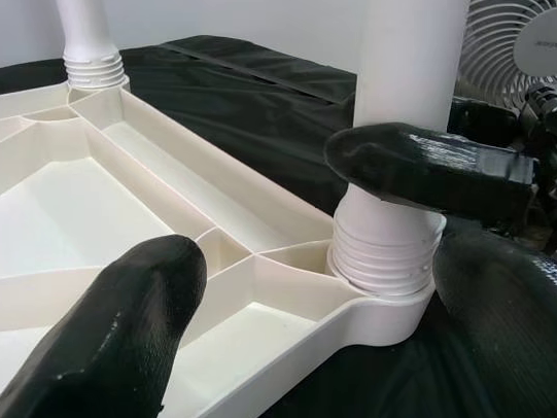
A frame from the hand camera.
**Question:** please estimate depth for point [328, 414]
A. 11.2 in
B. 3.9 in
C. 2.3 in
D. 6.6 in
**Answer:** D

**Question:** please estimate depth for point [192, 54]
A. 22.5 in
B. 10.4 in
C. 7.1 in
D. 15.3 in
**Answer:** A

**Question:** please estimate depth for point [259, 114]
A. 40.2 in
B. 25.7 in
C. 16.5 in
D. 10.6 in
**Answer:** C

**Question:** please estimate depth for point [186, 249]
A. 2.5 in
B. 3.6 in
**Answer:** B

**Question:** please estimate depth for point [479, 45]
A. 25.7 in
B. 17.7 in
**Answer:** B

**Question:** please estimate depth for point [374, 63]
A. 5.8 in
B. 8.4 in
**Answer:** A

